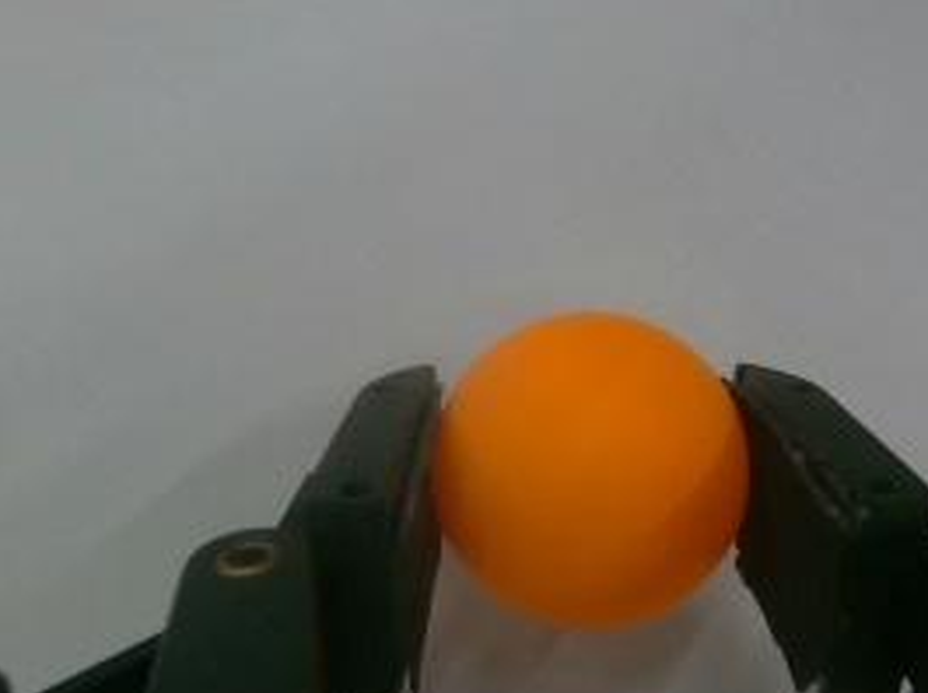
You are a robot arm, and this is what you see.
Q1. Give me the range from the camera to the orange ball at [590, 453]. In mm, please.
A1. 70 millimeters

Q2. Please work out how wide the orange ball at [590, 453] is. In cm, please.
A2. 3.2 centimeters

